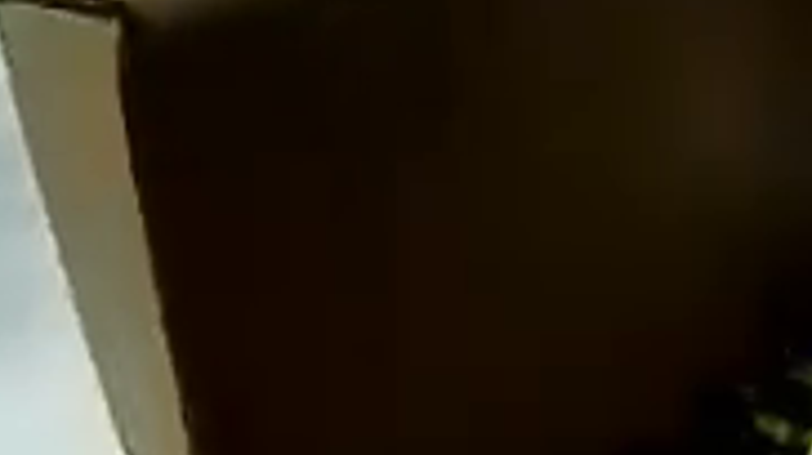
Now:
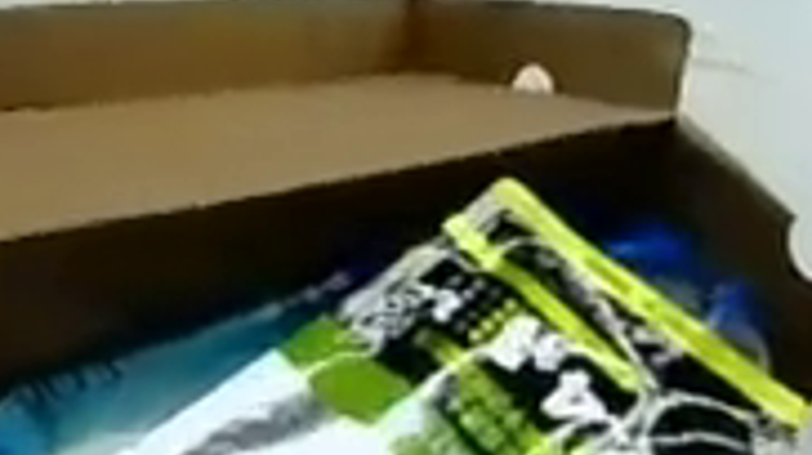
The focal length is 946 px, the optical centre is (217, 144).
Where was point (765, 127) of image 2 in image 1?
out of view
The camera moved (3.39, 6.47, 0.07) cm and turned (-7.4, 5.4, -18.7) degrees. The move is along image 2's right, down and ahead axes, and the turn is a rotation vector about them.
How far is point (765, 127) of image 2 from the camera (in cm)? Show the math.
Match in image 1: out of view, so can't triangulate
Depth by eye: about 53.2 cm
